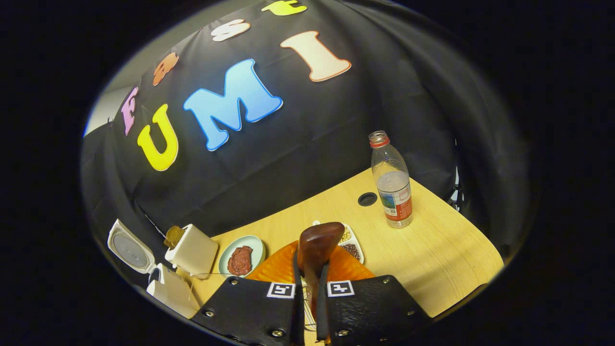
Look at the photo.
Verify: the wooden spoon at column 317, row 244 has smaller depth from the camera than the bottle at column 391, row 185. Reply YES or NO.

YES.

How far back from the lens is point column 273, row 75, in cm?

Approx. 42.2 centimeters.

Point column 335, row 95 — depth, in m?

Approx. 0.458 meters.

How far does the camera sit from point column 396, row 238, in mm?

Approx. 247 millimeters.

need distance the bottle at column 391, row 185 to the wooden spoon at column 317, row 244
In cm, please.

Approx. 18.7 centimeters.

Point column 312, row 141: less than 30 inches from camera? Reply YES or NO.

YES.

